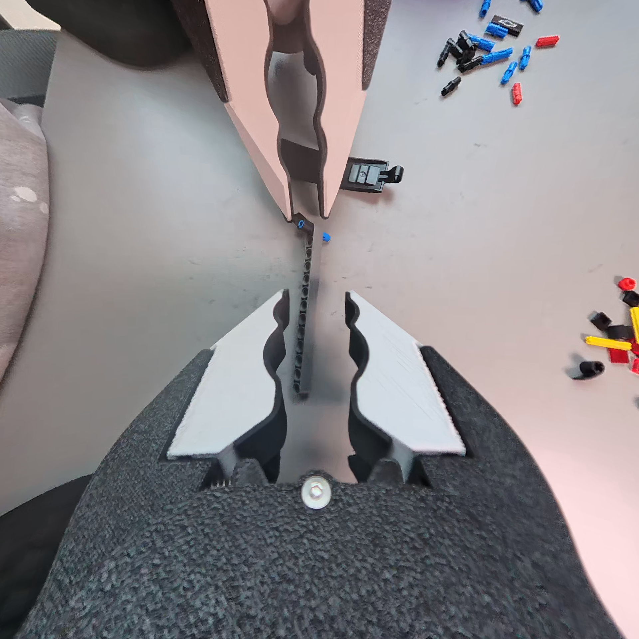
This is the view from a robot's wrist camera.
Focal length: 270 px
Compute the depth of the grey tabletop near [138, 242] in camera coordinates. Roughly is fine. Answer: 179 millimeters
From where this photo was taken, how far away is the point at [563, 214]? Roughly is fine. Answer: 179 millimeters
What's the camera depth reading for the point at [552, 81]? Roughly is fine. Answer: 200 millimeters
Is the point at [245, 160] or the point at [187, 22] the nearer one? Answer: The point at [187, 22]
Quick one: depth of the point at [467, 141]? Roughly is fine. Answer: 191 millimeters
